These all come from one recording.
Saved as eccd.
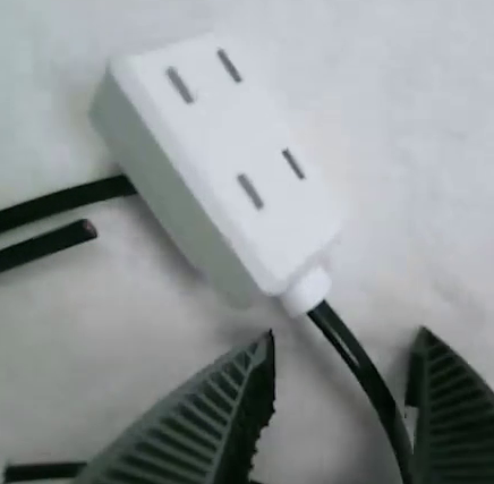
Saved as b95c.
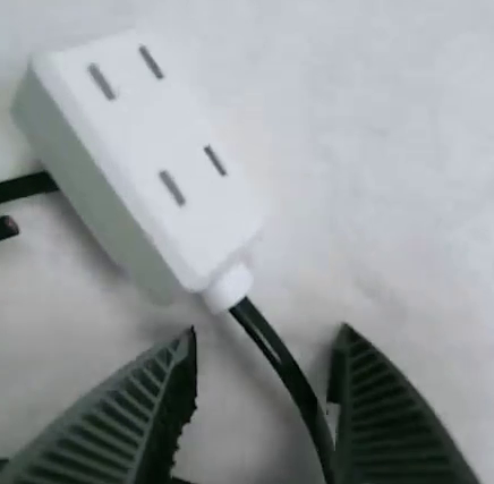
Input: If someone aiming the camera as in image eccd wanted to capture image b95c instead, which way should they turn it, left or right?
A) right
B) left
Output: A) right
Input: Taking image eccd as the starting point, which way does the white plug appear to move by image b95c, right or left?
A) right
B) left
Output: B) left
